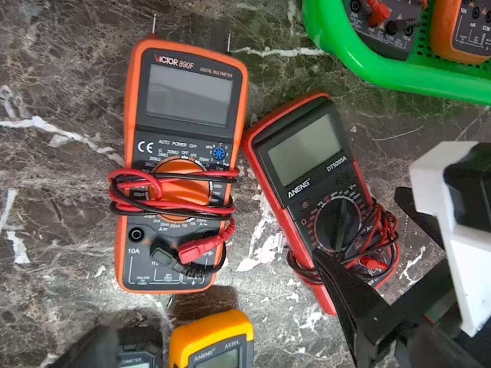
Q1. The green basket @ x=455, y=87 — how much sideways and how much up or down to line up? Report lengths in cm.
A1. right 13.1 / up 3.8

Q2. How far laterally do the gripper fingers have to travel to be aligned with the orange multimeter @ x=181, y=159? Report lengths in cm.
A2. left 5.8

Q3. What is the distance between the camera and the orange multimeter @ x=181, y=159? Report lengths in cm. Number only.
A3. 21.6

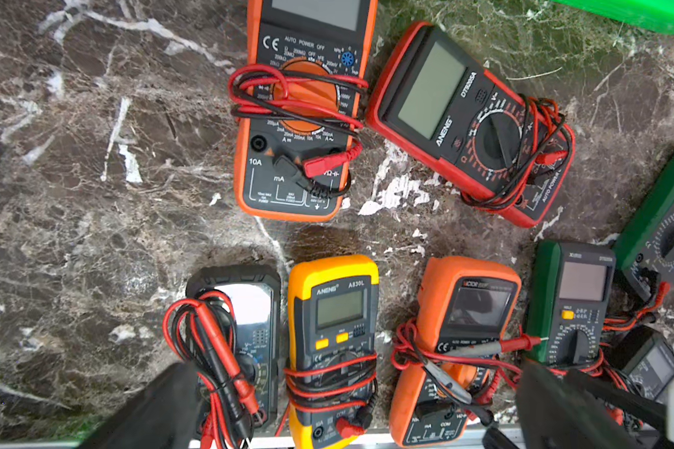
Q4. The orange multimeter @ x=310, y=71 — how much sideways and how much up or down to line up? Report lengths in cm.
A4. left 3.0 / up 5.2

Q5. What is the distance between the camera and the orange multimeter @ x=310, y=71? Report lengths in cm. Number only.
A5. 21.9

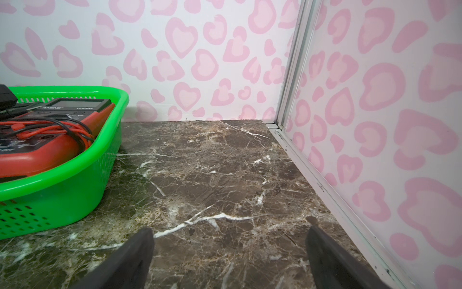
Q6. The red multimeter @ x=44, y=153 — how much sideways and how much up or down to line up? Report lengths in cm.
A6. left 17.3 / up 1.4

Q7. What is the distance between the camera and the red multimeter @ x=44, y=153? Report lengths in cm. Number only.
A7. 15.1

